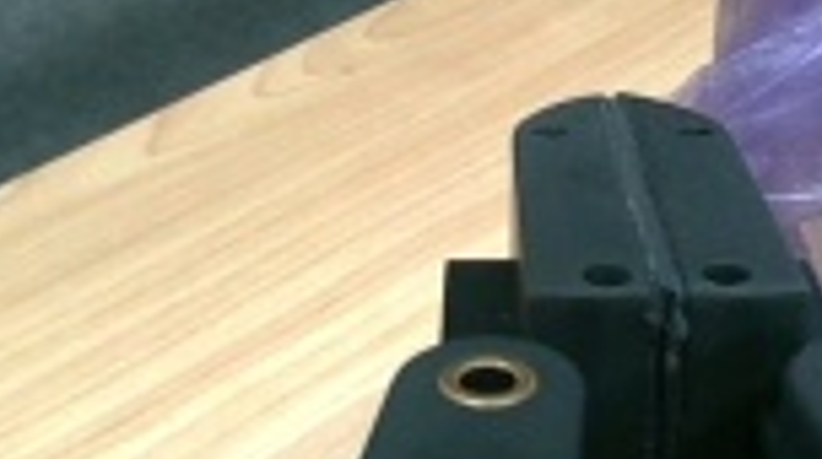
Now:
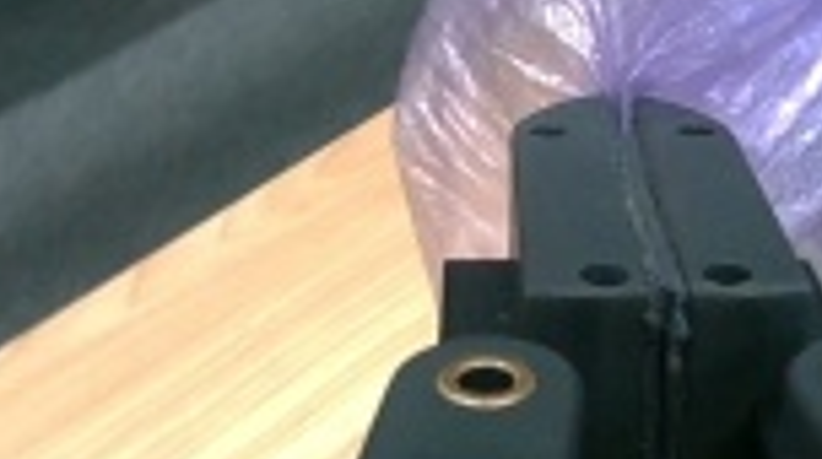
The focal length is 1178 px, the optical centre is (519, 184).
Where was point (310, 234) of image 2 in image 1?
[355, 101]
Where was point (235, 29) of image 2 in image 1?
out of view
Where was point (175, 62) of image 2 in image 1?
out of view
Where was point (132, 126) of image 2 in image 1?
out of view
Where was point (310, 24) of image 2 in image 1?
out of view
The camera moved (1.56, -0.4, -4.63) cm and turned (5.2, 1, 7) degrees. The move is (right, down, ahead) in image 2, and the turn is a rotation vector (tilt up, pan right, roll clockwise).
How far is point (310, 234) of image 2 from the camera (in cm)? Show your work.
Match in image 1: (355, 101)
Lens distortion: small
Without the rotation = (355, 101) rotated by (-5.2, -1, -7) degrees = (332, 230)
Disparity in x = 332 - 310 = 22 px
Pixels from centre = 332 - 519 = -187 px
Depth = (focal length × move right - pixels from centre × move ahead) / disparity = (1178 × 1.56 - (-187) × (-4.63)) / 22 = (1837.68 - 865.81) / 22 = 971.87 / 22 = 44.2 cm
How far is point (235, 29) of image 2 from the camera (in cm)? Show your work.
Match in image 1: out of view, so can't triangulate
Estimated depth ≈ 178.7 cm
